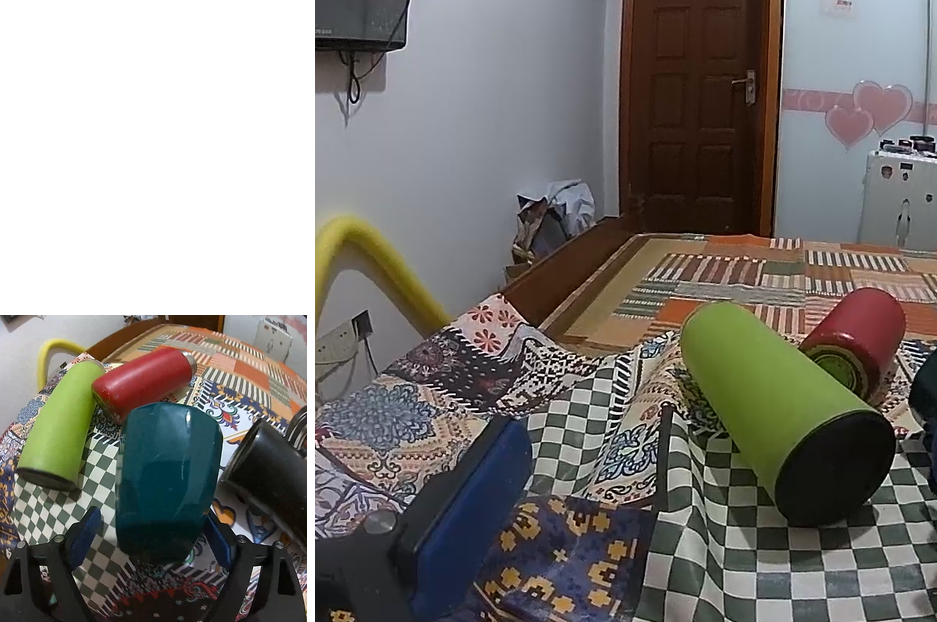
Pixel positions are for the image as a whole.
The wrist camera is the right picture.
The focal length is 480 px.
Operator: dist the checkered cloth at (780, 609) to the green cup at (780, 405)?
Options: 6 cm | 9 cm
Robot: 9 cm
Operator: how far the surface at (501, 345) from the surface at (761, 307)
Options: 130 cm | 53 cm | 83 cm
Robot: 53 cm
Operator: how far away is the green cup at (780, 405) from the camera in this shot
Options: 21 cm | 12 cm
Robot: 21 cm
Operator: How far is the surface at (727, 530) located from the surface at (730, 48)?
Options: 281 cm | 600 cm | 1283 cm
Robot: 281 cm
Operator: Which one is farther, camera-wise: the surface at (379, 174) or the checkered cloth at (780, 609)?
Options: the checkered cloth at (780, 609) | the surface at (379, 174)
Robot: the surface at (379, 174)
